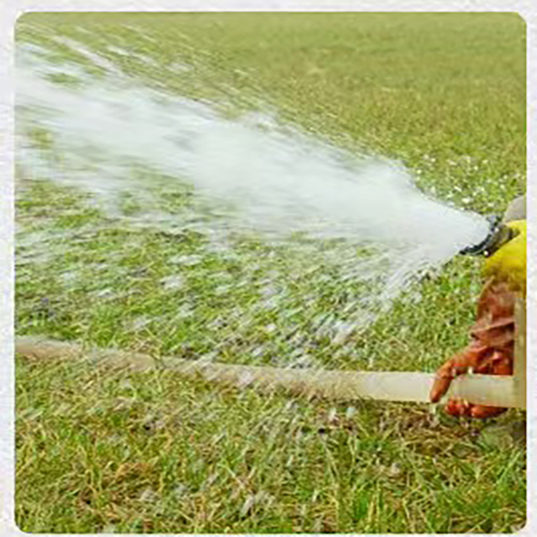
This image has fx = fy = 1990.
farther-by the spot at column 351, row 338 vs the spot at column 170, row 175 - 1.0 meters
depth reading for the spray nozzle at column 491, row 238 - 4.8 meters
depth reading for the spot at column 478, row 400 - 5.0 meters
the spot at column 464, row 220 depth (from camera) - 4.9 meters
